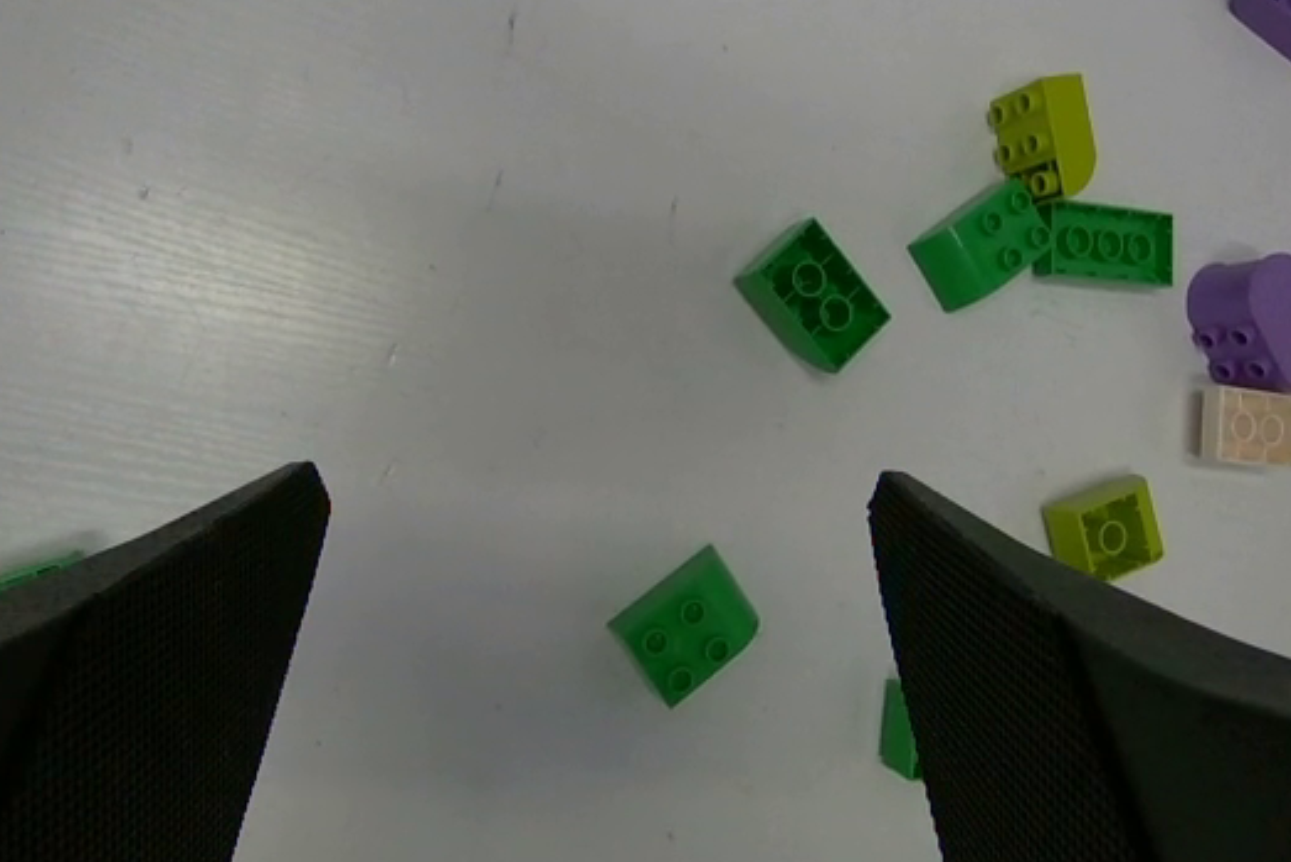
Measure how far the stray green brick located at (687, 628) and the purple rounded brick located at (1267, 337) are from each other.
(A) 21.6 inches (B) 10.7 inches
B
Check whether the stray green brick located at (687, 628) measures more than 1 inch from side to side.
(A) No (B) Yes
B
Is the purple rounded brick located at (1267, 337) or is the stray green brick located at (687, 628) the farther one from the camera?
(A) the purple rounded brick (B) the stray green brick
A
